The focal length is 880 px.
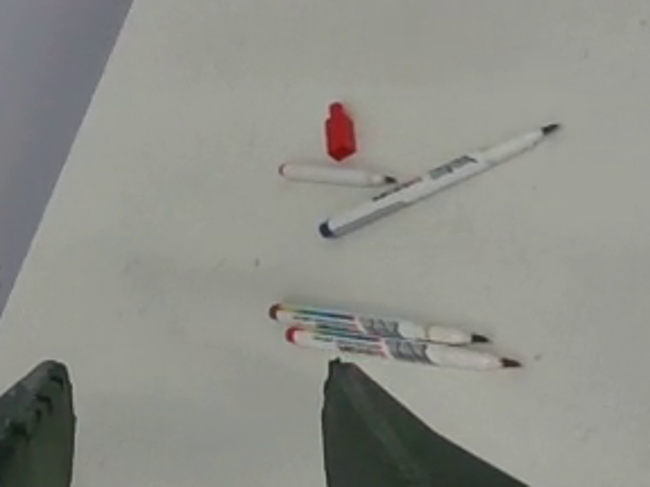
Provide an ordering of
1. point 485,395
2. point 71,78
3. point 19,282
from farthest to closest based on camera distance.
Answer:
point 71,78 → point 19,282 → point 485,395

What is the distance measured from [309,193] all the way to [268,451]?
0.496 ft

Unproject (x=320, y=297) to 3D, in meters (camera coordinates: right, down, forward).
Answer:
(-0.003, 0.029, 0.476)

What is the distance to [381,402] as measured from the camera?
12.2 centimetres

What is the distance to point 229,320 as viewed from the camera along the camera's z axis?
1.695 ft

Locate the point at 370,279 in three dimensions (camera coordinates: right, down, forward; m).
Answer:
(0.022, 0.019, 0.458)

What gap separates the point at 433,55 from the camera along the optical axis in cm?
49.4

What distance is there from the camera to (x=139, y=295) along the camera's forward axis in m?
0.589

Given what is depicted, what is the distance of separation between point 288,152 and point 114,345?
0.178 meters

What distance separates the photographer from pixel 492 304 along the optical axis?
404 millimetres

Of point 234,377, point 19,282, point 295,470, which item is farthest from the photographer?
point 19,282

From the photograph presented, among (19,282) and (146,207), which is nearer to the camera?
(146,207)

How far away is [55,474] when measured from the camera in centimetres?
12.2

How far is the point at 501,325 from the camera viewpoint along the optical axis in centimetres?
39.7

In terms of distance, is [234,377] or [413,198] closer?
[413,198]

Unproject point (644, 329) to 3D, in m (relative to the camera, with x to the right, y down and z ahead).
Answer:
(0.121, 0.033, 0.355)

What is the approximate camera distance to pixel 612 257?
0.376m

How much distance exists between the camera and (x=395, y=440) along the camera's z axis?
10.7 centimetres

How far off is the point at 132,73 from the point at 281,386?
0.362 m

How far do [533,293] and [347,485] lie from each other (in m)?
0.285

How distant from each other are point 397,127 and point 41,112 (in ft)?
1.456

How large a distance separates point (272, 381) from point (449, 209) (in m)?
0.130

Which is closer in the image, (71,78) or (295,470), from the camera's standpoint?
(295,470)
